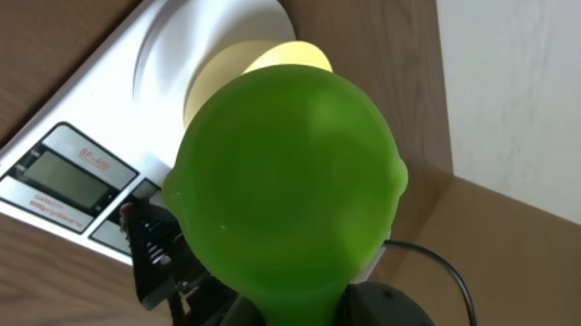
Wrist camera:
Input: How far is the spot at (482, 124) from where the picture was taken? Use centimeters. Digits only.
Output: 77.4
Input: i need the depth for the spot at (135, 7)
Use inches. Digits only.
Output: 10.3
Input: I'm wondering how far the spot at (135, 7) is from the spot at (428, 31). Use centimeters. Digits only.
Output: 46.1
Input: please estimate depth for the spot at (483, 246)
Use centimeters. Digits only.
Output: 90.7
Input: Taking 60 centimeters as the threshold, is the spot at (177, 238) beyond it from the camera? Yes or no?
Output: No.
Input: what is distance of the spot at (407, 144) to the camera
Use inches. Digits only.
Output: 28.1
